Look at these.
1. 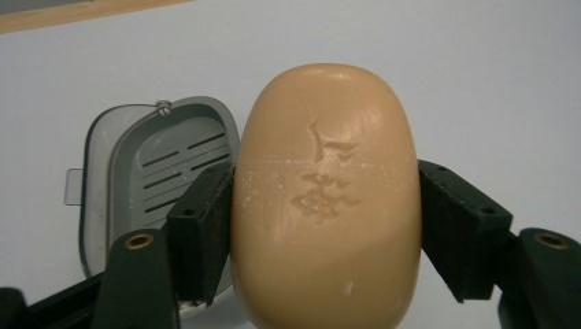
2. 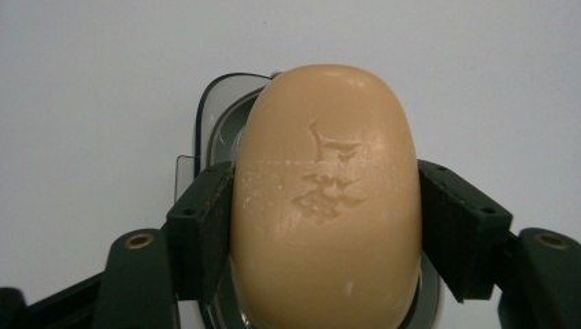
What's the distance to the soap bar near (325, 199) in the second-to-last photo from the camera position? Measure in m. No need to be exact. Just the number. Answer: 0.08
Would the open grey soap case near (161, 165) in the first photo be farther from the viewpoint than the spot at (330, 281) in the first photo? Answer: Yep
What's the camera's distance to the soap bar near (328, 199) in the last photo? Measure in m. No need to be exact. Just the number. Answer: 0.08
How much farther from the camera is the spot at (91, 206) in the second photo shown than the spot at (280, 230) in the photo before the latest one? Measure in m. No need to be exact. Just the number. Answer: 0.09
